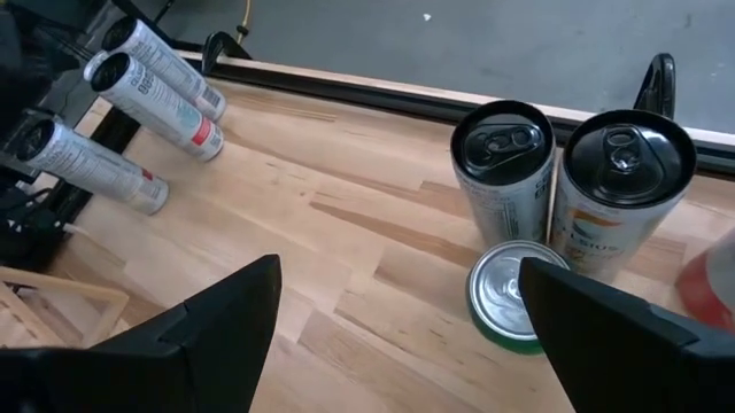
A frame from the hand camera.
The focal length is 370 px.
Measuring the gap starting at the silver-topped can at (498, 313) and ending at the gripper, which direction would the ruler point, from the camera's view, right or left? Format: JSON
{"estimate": "left"}

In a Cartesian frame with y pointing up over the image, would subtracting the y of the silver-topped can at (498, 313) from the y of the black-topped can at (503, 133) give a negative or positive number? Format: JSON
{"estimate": "positive"}

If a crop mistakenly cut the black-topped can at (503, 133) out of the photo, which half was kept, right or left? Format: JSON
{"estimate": "left"}

